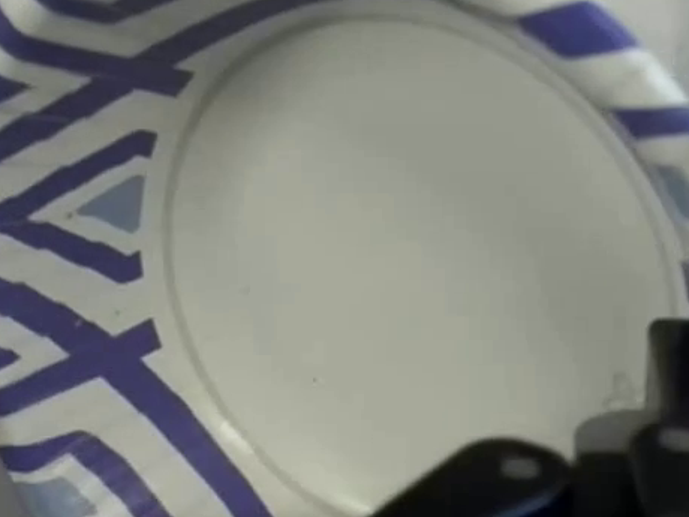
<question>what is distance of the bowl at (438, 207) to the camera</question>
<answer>Approximately 0.191 m</answer>
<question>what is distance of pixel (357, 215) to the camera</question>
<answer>Approximately 0.197 m</answer>
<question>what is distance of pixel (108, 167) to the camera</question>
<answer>Approximately 0.195 m</answer>
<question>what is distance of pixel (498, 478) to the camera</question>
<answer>Approximately 0.116 m</answer>
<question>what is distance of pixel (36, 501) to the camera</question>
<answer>Approximately 0.203 m</answer>
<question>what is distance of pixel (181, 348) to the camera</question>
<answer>Approximately 0.214 m</answer>
